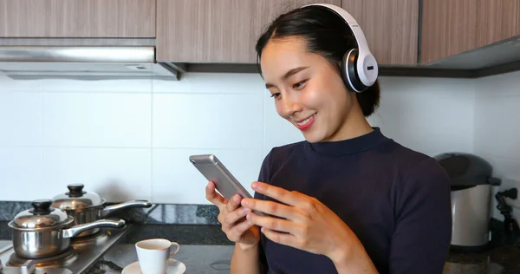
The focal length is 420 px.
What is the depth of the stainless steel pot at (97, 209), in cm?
133.8
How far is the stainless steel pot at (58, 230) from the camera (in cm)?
115.6
